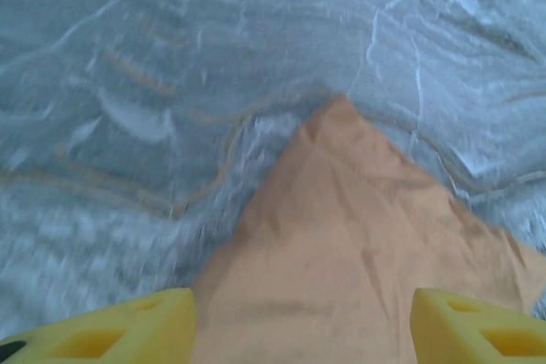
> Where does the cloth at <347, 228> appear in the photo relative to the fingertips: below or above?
above
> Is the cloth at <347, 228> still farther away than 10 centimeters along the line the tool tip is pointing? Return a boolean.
false
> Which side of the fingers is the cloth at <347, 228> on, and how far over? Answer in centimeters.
right: 2.0
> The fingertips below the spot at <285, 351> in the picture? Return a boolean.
false
